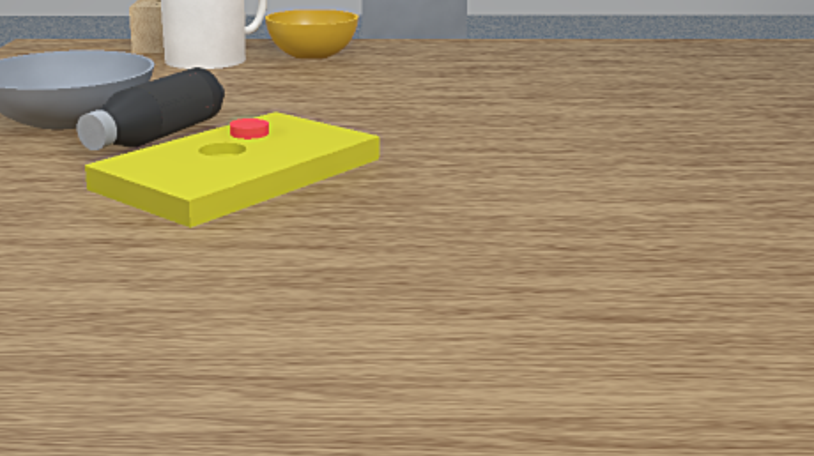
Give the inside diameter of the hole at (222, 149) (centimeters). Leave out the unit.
3.6
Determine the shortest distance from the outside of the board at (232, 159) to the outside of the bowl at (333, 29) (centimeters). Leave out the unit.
28.1
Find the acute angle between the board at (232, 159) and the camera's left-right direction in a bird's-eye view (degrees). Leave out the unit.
52
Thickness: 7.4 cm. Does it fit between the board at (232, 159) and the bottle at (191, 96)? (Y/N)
N
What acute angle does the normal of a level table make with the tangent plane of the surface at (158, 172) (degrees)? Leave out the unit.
90
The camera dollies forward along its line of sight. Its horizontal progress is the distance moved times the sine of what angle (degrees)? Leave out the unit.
68
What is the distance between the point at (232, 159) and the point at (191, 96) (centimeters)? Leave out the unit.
14.5
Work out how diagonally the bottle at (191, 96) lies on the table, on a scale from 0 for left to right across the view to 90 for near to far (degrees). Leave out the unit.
64
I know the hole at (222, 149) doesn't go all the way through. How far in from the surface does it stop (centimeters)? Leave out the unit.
0.9
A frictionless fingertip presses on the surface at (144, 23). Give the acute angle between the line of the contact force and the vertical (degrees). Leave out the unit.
90
